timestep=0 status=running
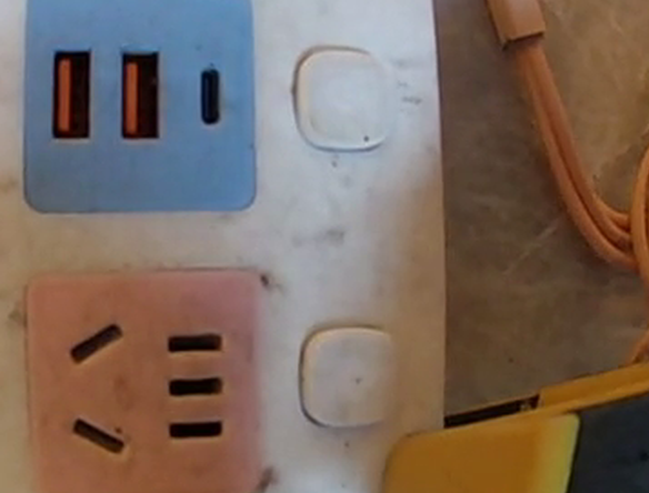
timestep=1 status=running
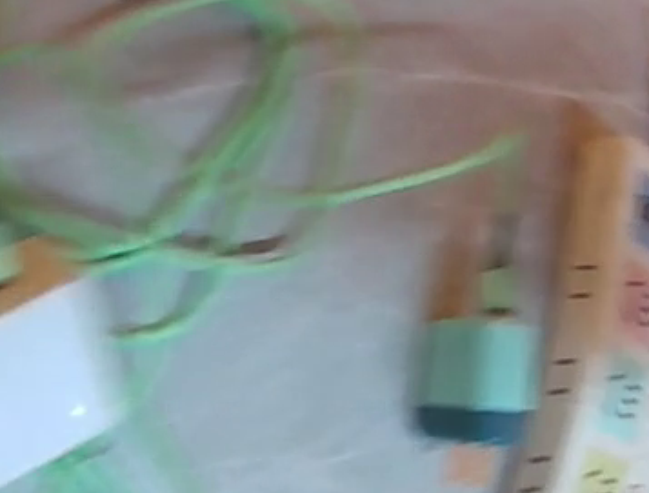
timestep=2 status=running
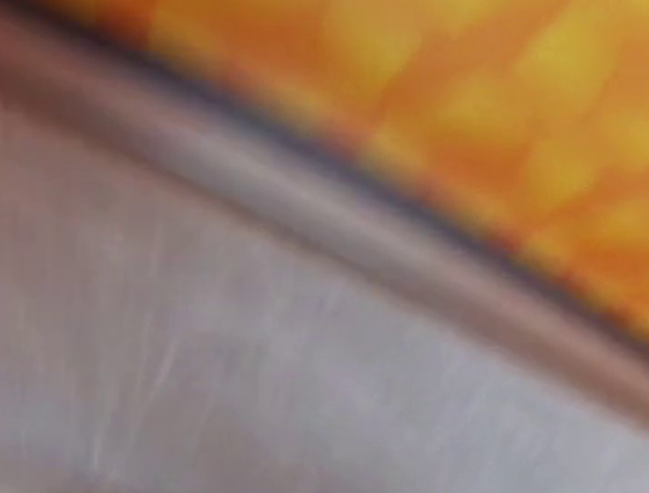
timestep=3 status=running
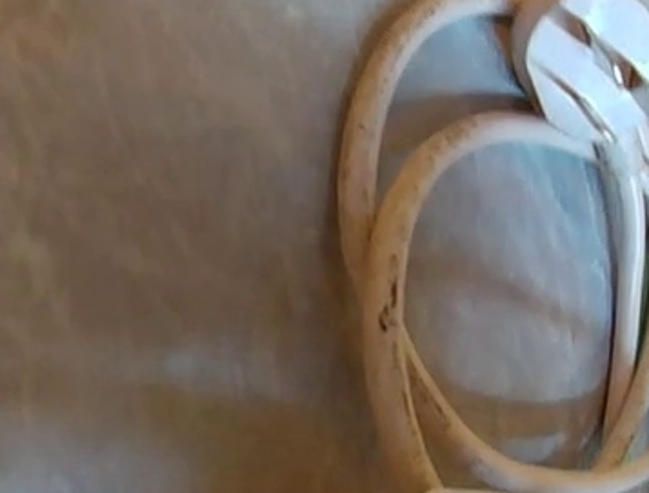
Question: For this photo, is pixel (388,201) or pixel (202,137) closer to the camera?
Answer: pixel (202,137)

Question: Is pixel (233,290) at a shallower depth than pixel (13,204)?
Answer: no

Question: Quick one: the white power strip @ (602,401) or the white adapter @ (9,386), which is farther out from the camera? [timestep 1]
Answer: the white power strip

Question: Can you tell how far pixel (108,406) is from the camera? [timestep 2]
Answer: 17.9 cm

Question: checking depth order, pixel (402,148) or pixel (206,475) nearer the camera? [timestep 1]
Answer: pixel (206,475)

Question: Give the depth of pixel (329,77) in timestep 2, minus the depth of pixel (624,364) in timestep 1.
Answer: -10.0 cm

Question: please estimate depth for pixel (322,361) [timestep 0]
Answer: 11.4 cm

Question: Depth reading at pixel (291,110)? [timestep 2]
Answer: 23.1 cm

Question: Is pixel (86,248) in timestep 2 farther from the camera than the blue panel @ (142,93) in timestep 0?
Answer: yes

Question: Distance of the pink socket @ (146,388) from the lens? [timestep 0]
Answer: 10.5 cm

